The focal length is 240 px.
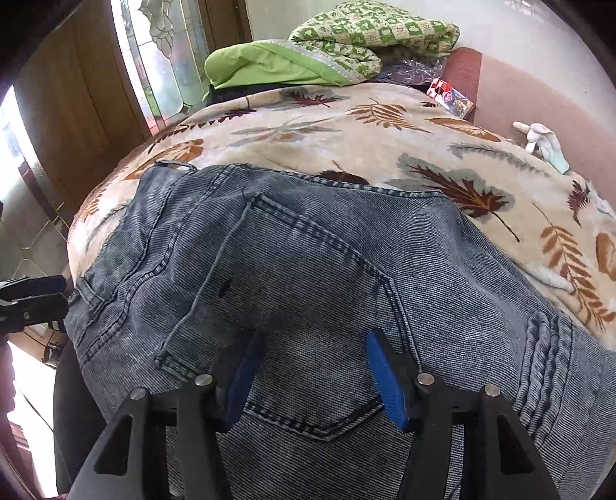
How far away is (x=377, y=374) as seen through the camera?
0.090m

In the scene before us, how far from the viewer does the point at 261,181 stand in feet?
0.464

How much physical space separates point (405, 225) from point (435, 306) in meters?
0.059

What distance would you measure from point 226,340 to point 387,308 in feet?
0.267

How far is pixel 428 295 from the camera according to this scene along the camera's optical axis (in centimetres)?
11.4

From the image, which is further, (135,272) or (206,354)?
(135,272)

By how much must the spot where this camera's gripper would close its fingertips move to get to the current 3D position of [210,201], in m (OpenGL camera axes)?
(-0.066, 0.081, -0.008)

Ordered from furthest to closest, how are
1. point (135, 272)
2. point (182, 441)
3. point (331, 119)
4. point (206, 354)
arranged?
point (331, 119), point (135, 272), point (206, 354), point (182, 441)

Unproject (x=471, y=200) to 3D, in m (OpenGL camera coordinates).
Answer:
(0.159, 0.071, -0.191)

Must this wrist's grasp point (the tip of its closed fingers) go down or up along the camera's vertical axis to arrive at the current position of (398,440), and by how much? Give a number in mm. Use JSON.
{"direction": "down", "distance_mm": 40}

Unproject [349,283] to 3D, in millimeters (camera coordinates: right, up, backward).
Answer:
(19, -6, -121)

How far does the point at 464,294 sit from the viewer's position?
108 mm

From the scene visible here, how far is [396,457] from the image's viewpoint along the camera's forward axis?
0.076 metres

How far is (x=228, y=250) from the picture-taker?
0.119m

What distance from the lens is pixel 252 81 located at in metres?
0.403

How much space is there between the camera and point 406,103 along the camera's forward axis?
0.364 metres

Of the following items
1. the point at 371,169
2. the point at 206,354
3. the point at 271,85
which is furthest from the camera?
the point at 271,85

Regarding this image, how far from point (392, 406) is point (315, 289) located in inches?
2.62

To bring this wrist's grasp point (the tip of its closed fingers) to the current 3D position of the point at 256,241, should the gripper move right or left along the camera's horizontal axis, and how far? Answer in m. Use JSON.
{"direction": "left", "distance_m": 0.031}

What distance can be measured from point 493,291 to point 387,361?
0.287ft

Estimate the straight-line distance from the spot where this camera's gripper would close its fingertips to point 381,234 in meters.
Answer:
0.073

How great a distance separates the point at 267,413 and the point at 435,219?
15.2 cm

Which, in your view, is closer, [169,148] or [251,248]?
[251,248]

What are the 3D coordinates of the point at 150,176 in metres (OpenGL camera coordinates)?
(-0.152, 0.089, -0.172)

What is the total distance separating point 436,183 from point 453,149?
12.0 centimetres

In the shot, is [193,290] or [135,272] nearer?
[193,290]

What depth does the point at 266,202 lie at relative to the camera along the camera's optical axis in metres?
0.132
